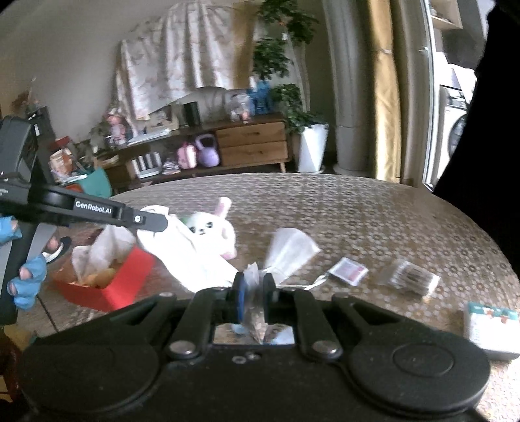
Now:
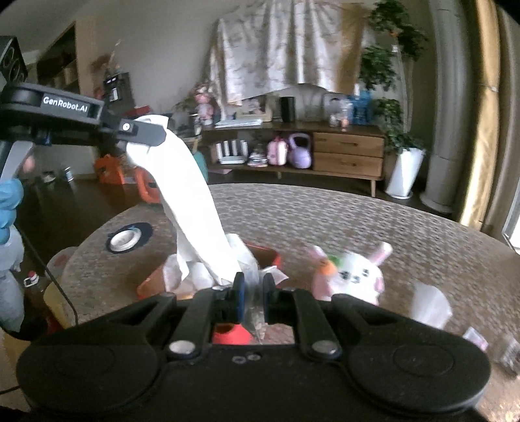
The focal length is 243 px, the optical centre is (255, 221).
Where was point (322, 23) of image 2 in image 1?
[215, 26]
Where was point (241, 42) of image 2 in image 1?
[143, 59]
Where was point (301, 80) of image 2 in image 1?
[199, 84]
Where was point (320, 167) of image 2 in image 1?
[229, 161]
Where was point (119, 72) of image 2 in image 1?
[37, 108]
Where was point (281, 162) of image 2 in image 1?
[192, 165]
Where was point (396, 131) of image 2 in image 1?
[295, 112]
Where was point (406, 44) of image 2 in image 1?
[296, 30]
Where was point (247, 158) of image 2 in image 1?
[162, 168]
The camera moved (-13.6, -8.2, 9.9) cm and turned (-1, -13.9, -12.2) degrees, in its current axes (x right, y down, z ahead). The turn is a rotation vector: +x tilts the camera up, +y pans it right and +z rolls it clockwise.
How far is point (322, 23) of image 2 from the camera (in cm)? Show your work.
Same point in image 1: (215, 26)
Lens distortion: too large to triangulate
Depth ~ 129.6 cm
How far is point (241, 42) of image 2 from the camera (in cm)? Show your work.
Same point in image 1: (143, 59)
Lens distortion: too large to triangulate
Depth ~ 157.7 cm
